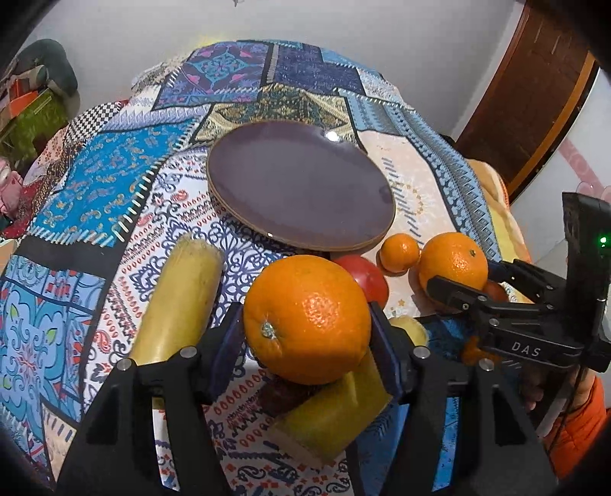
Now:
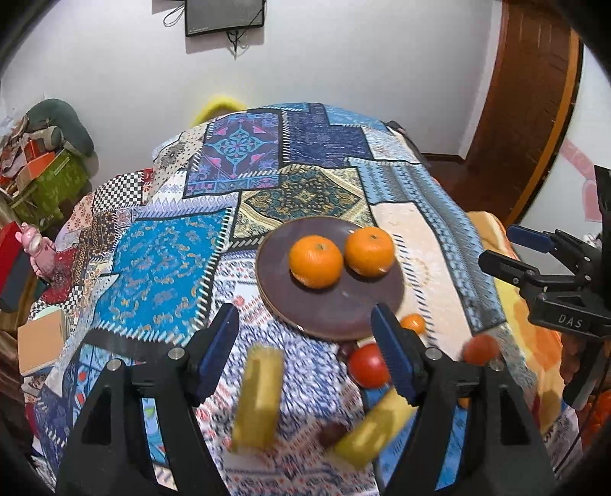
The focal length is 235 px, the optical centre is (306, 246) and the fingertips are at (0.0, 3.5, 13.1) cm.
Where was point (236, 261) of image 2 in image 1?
[189, 155]
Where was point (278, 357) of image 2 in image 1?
[211, 259]
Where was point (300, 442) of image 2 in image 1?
[231, 403]
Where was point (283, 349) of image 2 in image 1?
[225, 256]
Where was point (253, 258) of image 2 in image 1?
[208, 152]
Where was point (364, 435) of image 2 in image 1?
[331, 412]
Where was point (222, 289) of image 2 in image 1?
[164, 182]
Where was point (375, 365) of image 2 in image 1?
[357, 282]
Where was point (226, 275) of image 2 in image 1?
[173, 168]
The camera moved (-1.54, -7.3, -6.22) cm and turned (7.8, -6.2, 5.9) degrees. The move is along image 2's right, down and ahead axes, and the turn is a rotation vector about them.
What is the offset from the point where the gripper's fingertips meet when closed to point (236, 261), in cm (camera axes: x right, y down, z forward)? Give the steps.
In image 1: (189, 155)
Lens distortion: too large to triangulate
Depth by eye ≈ 29.8 cm
Right of the camera ≈ -9.1 cm
Down from the camera ≈ 2.0 cm
From the fingertips = (right, down, depth) − fingertips = (-9.1, 2.0, 29.8) − (0.0, 3.5, 13.1) = (-9.1, -1.5, 16.7) cm
Would the fingertips close on that exact spot? no
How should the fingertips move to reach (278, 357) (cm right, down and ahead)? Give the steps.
In image 1: (211, 259)
Lens distortion: too large to triangulate
Depth by eye ≈ 20.1 cm
Right of the camera ≈ -2.6 cm
Down from the camera ≈ 10.4 cm
From the fingertips = (right, down, depth) − fingertips = (-2.6, 10.4, 20.1) − (0.0, 3.5, 13.1) = (-2.6, 6.9, 7.0) cm
Would the fingertips close on that exact spot? no
